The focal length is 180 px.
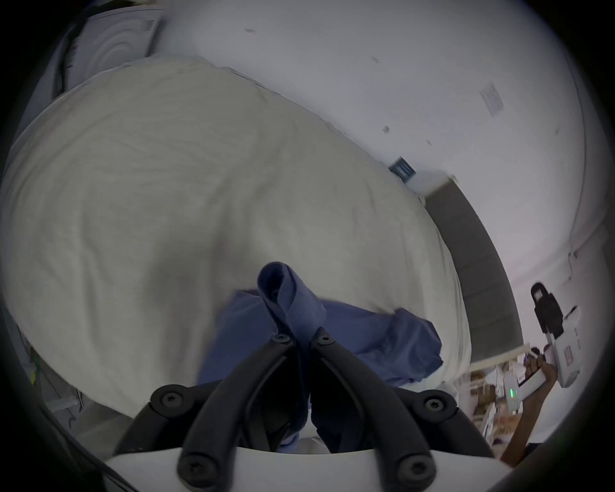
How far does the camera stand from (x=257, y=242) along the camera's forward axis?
266 millimetres

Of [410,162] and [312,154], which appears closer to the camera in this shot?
[312,154]

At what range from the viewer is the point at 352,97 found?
0.759 meters

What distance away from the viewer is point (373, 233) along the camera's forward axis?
47.4cm

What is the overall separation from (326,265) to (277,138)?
37.3cm

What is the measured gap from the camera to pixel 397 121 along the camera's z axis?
83.8cm

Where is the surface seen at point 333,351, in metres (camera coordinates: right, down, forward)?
(0.012, 0.050, 0.078)

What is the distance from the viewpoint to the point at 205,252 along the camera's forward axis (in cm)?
21.6

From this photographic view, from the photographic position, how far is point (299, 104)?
813 millimetres

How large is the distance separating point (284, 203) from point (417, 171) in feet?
3.991

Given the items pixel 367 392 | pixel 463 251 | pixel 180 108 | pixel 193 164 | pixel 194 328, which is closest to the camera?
pixel 367 392

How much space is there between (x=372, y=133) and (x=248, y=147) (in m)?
0.906

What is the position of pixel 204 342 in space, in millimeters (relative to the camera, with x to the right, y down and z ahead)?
(-114, 106, 163)

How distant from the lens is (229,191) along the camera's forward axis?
0.916ft

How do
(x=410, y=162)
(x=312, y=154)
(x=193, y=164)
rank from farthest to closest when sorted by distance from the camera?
(x=410, y=162)
(x=312, y=154)
(x=193, y=164)

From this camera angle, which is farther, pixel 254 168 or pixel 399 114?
pixel 399 114

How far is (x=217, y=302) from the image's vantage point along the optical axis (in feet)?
0.643

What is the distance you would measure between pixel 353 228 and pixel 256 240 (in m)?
0.249

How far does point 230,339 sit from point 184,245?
131 millimetres

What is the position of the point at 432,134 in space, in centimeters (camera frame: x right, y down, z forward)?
(80.4, -72.3, 84.5)

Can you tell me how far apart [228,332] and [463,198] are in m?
1.290

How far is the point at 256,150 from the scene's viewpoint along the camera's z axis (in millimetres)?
361
